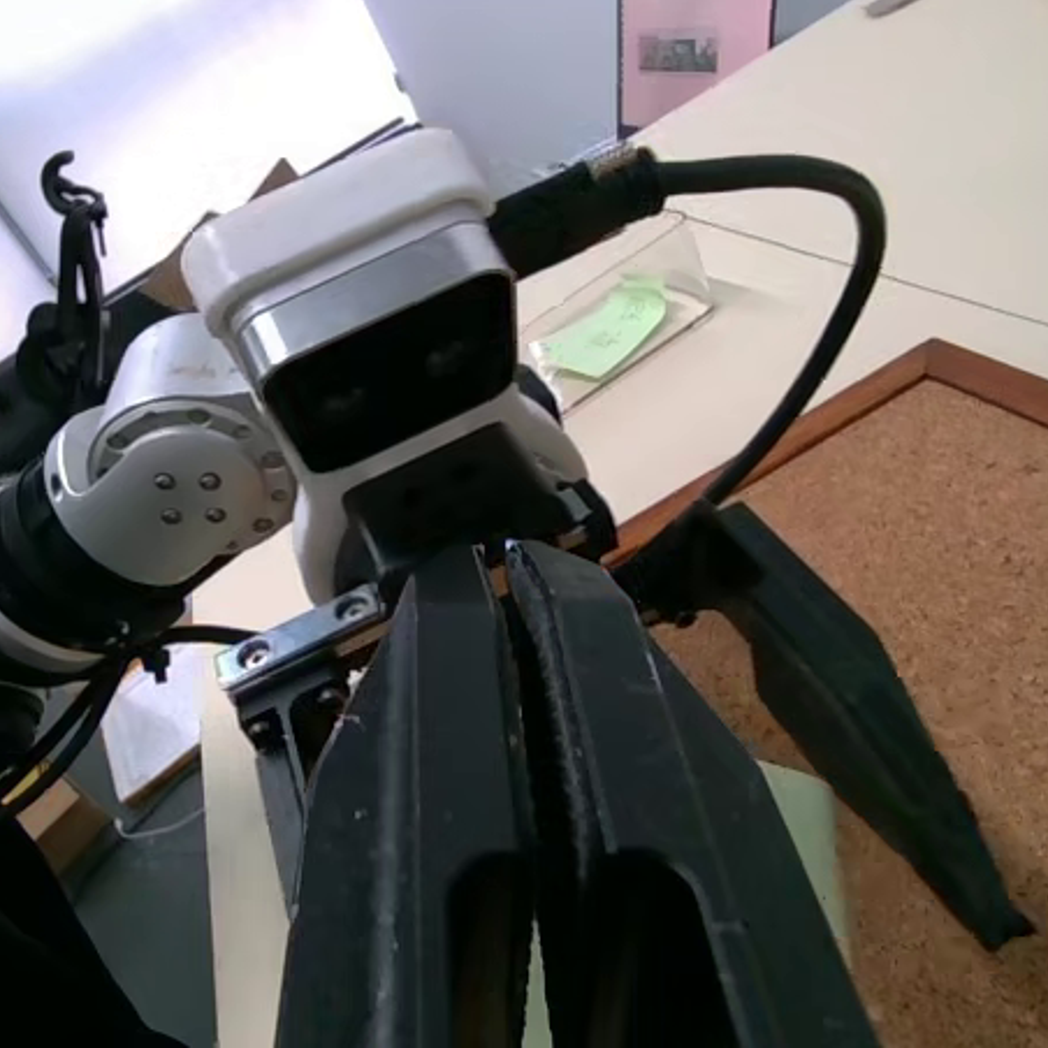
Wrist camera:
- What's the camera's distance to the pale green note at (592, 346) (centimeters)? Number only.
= 50.5
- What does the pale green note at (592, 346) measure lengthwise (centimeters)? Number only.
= 6.9
